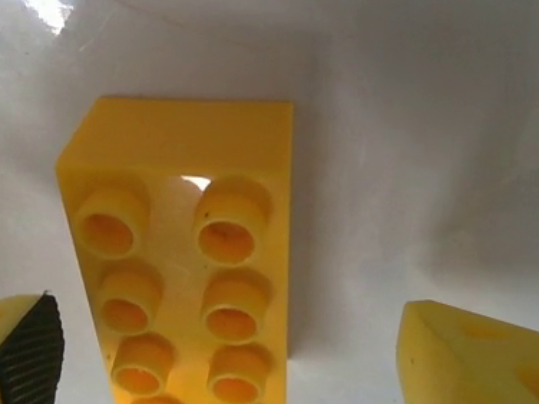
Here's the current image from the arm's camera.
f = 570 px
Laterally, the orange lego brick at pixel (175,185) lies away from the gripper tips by 0.7 cm to the left.
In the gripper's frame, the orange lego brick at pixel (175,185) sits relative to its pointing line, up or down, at 3.0 cm up.
